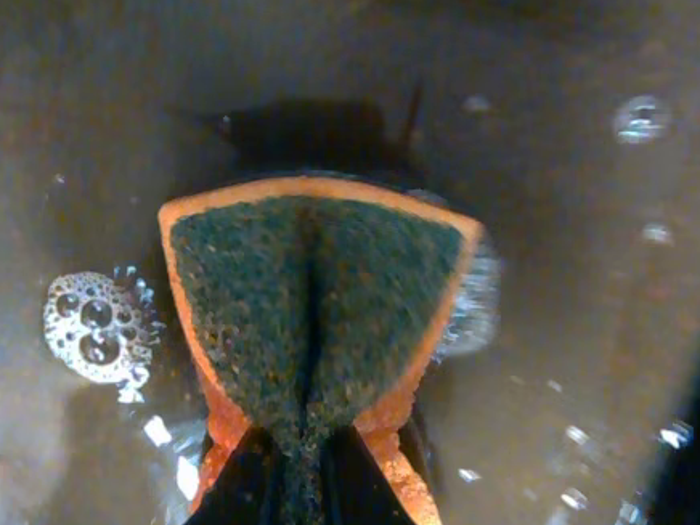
distance from camera to the point at 501,413?
(a) 0.12 m (b) 0.18 m (c) 0.07 m
a
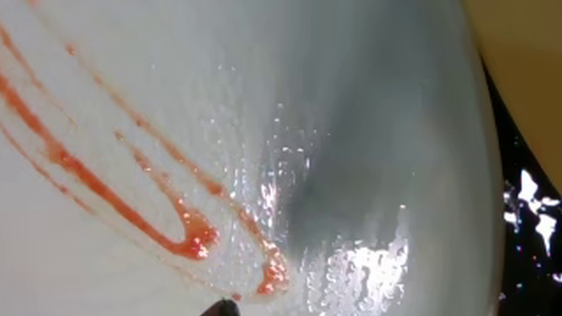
distance from camera to the point at 380,167?
(a) 0.07 m (b) 0.10 m
b
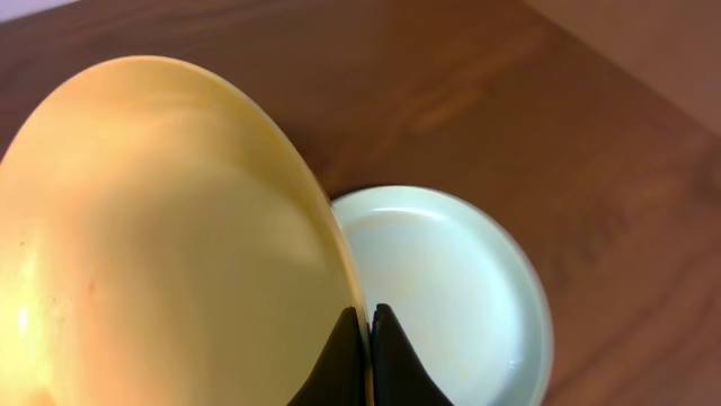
distance from camera to the point at 451,90?
(a) 2.58 m (b) 0.38 m (c) 0.72 m (d) 1.36 m
b
